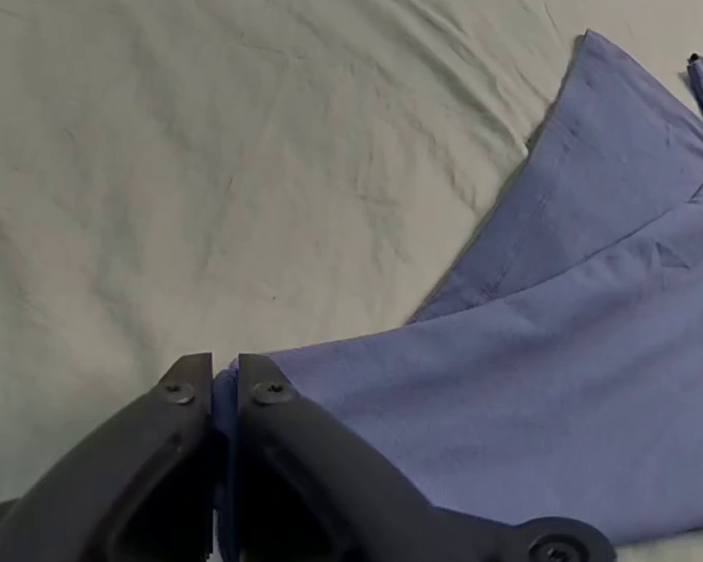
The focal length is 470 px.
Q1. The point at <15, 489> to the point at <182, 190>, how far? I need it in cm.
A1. 14.0 cm

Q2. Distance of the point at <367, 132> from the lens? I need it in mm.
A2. 233 mm

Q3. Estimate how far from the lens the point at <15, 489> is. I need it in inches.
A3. 5.1 in

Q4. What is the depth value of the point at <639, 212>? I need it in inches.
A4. 10.2 in

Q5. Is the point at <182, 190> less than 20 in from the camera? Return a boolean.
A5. true

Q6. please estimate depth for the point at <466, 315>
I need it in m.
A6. 0.200 m

